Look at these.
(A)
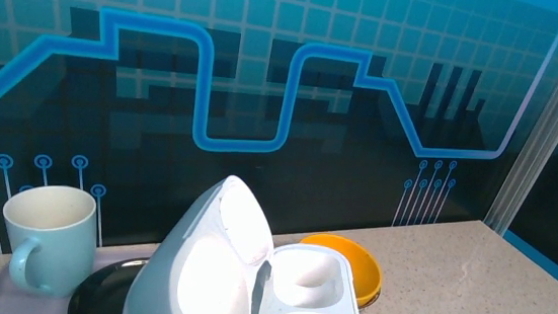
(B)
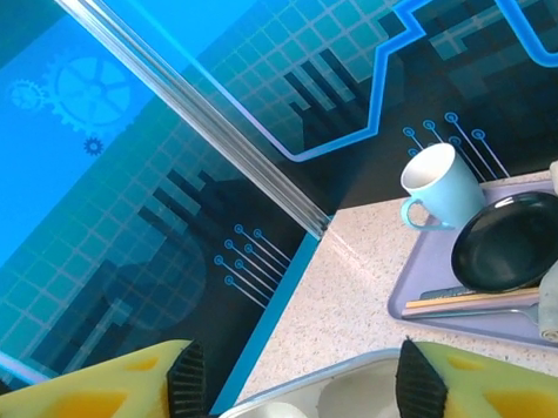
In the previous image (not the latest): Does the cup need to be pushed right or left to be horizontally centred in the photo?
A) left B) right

B

